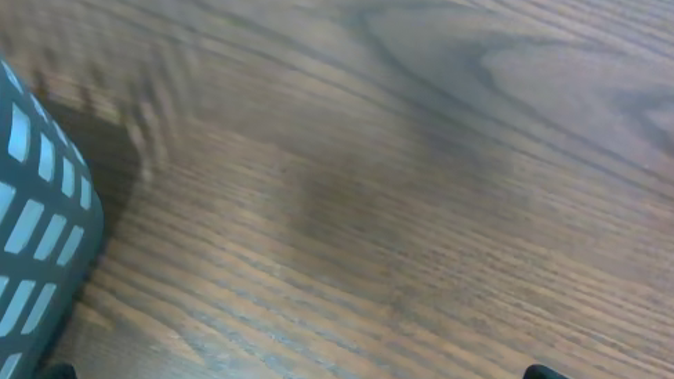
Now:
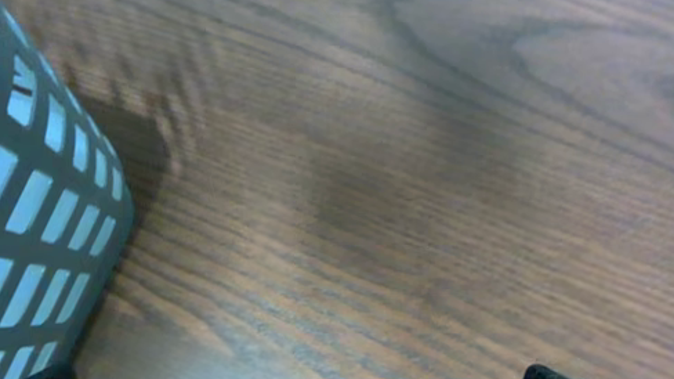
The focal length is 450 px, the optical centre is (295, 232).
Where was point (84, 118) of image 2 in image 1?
[51, 126]
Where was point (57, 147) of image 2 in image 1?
[21, 156]
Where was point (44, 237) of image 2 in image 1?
[8, 247]
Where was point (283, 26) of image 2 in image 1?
[256, 37]
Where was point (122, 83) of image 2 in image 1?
[93, 91]
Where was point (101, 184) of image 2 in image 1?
[68, 193]
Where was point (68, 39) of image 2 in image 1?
[38, 45]
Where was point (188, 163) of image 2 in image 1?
[159, 172]
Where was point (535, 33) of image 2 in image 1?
[500, 48]
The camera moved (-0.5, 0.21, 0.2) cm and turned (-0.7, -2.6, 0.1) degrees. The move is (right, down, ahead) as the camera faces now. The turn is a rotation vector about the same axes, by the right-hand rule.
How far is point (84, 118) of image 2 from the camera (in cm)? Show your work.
In image 1: (51, 126)
Lens distortion: small
Without the rotation = (51, 126) rotated by (0.7, 2.6, -0.1) degrees = (76, 123)
Disparity in x = 76 - 84 = -8 px, too small to triangulate
Depth ≈ 19.8 cm
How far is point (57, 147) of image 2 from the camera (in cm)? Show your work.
In image 1: (21, 156)
Lens distortion: small
Without the rotation = (21, 156) rotated by (0.7, 2.6, -0.1) degrees = (48, 153)
Disparity in x = 48 - 57 = -9 px, too small to triangulate
Depth ≈ 16.7 cm
